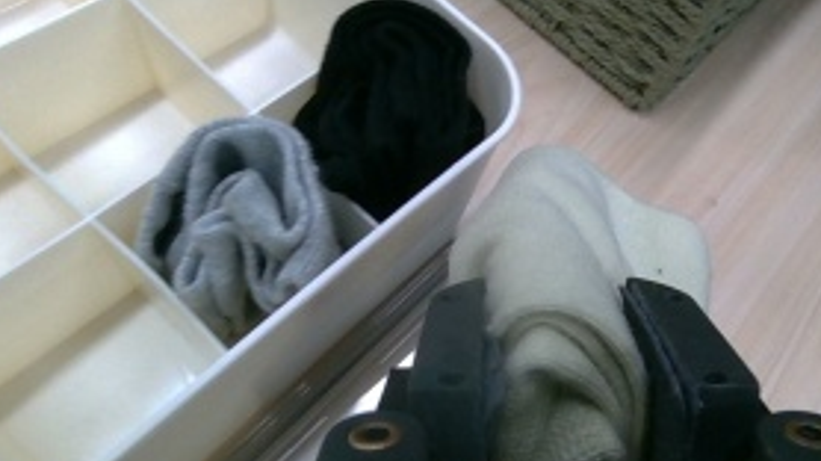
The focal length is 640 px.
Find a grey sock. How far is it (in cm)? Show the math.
Position in the image: (237, 231)
Opposite edges: (172, 282), (308, 155)
Apparent span = √((308 − 172)² + (282 − 155)²) = 186 px
Actual span ≈ 4.9 cm
Depth = focal length × actual span ÷ apparent span = 640 × 4.9 ÷ 186 = 16.9 cm
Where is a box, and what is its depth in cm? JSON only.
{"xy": [72, 48], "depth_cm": 20.6}
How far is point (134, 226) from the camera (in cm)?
18.7
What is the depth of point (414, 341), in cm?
23.1
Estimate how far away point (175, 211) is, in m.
0.176
